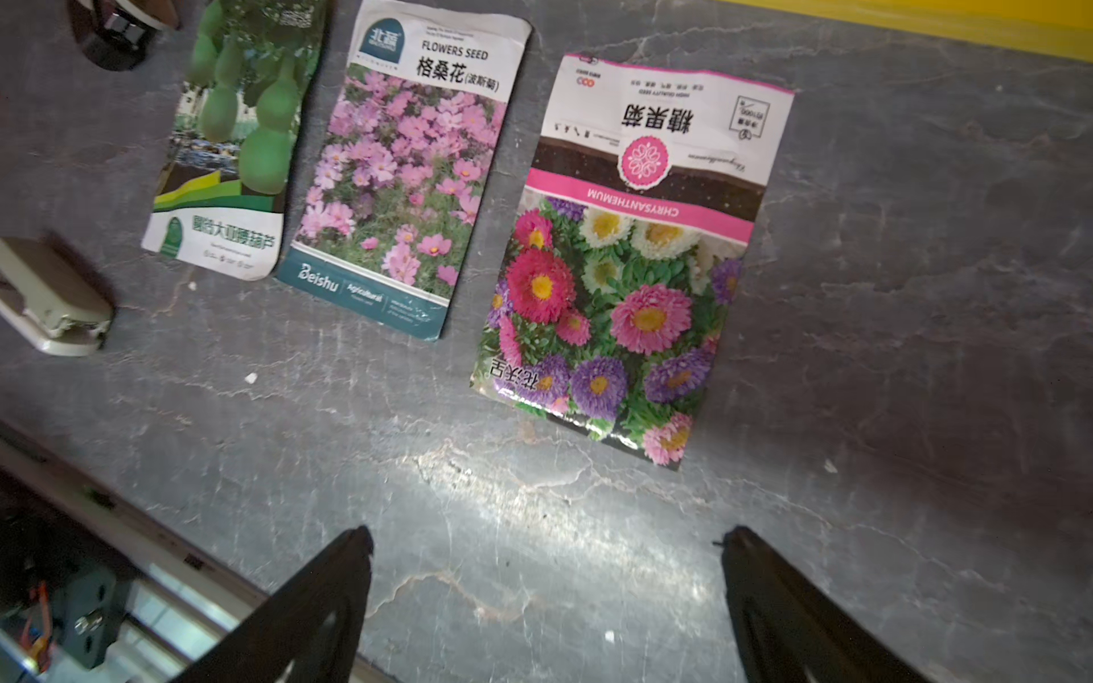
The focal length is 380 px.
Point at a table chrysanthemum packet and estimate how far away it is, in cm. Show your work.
Pixel: (633, 265)
Endpoints: (515, 215), (737, 282)
Apparent size = sqrt((737 - 515)^2 + (282 - 215)^2) = 232 px
Actual size ≈ 11.3 cm
Depth = focal length * actual size / apparent size = 380 * 11.3 / 232 = 18.5 cm
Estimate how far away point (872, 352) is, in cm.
16.4
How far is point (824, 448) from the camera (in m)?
0.167
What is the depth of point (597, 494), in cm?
19.1
